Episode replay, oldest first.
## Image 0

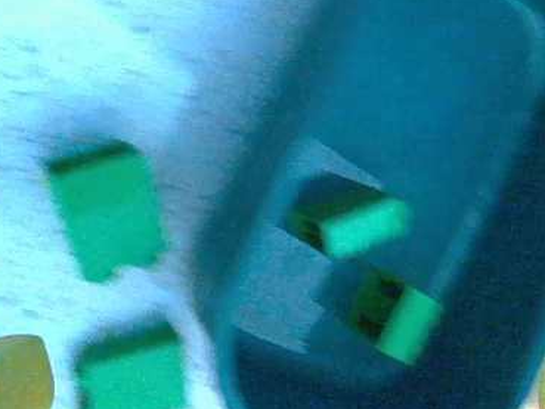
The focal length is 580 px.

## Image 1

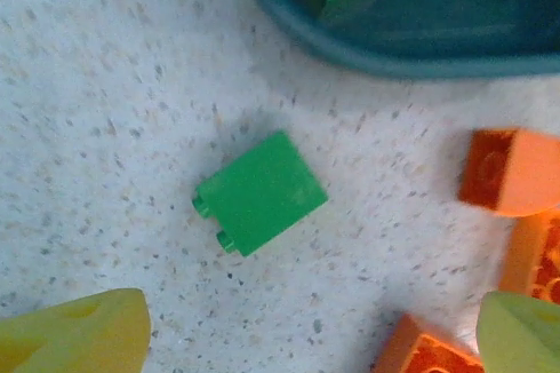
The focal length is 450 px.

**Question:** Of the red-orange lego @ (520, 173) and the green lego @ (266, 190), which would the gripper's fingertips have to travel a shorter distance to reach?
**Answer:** the green lego

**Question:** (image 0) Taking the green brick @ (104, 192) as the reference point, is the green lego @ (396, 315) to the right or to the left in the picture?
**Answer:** right

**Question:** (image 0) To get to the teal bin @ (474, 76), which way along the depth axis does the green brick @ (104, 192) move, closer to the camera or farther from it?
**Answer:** farther

